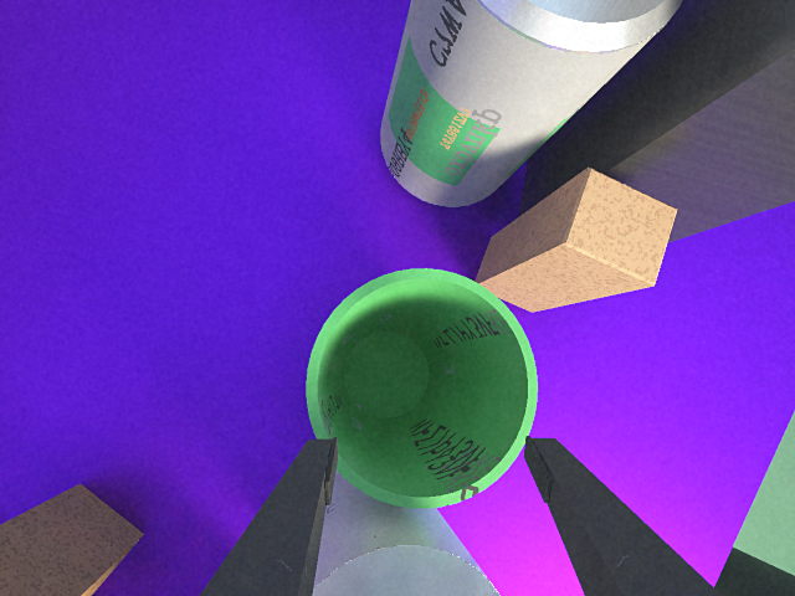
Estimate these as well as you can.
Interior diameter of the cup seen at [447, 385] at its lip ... 5.9 centimetres
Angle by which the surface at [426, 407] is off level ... 74 degrees
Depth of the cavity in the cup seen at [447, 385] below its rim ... 8.2 centimetres
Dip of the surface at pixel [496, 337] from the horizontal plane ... 89 degrees
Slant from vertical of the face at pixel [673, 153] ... 0 degrees
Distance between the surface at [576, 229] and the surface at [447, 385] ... 8.6 centimetres
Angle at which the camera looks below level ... 79 degrees
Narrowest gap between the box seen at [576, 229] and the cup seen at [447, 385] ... 2.5 centimetres
